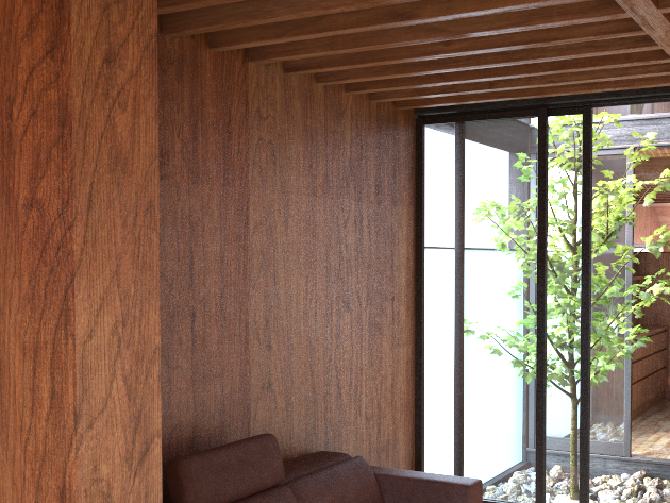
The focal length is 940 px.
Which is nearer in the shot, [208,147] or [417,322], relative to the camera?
[208,147]

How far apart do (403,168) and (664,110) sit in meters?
2.52

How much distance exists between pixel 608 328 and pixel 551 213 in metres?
1.26

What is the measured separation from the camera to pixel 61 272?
194 cm

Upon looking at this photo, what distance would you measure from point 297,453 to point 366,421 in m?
0.69

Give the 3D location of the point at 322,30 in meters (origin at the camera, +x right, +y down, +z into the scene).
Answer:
(-0.05, -0.81, 3.51)

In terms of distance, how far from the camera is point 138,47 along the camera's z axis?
7.09 feet

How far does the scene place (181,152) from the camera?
142 inches

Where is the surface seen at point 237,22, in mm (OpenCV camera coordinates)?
(-343, -803, 3368)

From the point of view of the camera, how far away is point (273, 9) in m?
3.29

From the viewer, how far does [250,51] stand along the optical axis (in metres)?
4.01

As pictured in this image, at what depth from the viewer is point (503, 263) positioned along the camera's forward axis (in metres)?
5.21

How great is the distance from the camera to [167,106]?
355cm

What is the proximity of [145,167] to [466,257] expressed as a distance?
3.37 m

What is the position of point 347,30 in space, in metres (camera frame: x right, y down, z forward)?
(0.04, -0.80, 3.48)

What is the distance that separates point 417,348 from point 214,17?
2623 millimetres

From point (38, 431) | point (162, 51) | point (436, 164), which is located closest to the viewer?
point (38, 431)

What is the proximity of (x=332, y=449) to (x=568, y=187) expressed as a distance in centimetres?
189

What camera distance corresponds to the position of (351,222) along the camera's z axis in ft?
15.7

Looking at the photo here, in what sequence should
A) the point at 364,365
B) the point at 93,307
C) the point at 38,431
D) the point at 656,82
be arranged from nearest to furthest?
1. the point at 38,431
2. the point at 93,307
3. the point at 656,82
4. the point at 364,365

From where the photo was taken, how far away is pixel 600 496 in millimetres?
6286

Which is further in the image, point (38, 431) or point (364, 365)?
point (364, 365)
